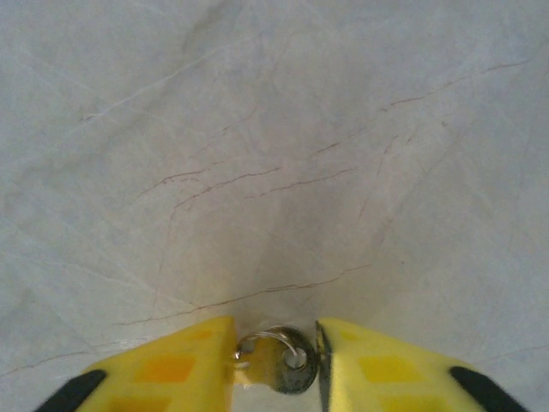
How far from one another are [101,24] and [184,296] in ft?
0.228

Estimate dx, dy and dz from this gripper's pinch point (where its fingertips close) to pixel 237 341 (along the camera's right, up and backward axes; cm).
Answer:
(-1.1, -0.2, -0.1)

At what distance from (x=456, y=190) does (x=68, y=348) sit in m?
0.118

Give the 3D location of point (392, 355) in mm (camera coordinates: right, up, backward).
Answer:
(26, -31, -70)

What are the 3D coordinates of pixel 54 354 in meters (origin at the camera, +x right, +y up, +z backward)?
(-0.066, -0.045, -0.102)

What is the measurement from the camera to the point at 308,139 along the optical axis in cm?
7.8

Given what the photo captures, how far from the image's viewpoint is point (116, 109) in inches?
3.14

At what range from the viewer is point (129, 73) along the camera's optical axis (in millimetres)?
77

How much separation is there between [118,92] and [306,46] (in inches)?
1.75

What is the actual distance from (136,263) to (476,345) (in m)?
0.095

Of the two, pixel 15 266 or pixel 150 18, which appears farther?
pixel 15 266

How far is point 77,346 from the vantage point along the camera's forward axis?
101 millimetres

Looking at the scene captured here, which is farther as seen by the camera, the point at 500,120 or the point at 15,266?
the point at 15,266

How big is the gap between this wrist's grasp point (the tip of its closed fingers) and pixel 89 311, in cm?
5.4

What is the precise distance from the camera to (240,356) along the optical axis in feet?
0.303

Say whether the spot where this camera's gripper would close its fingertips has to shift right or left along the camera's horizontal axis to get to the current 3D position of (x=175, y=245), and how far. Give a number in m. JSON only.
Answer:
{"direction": "left", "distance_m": 0.027}

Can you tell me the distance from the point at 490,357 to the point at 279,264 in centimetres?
6.3

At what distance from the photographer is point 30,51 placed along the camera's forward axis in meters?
0.077

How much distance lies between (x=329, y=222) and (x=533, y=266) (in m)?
0.052

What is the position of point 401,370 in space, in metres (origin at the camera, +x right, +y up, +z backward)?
(0.027, -0.034, -0.070)

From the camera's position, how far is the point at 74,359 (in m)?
0.102

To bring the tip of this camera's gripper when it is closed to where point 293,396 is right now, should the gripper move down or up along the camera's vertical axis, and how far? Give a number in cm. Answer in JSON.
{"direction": "down", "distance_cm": 2.1}

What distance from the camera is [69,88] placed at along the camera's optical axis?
0.260 ft

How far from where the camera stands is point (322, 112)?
0.250ft
